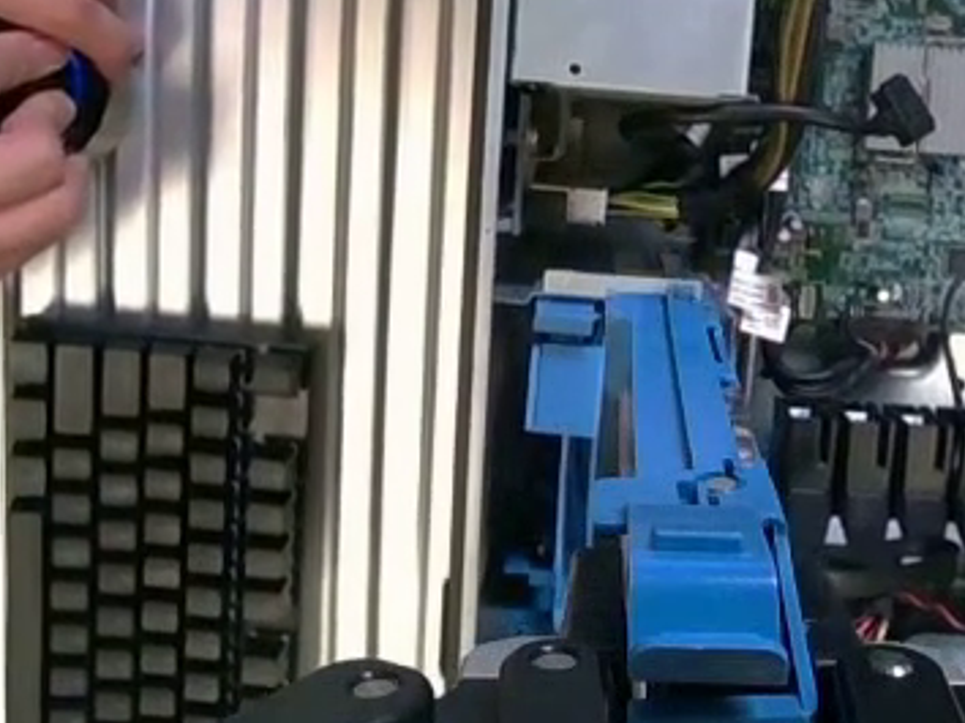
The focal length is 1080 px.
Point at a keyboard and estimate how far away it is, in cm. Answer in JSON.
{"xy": [154, 544], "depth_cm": 44.2}
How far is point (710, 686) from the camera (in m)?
0.11
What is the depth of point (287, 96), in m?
0.45
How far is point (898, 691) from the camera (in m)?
0.10
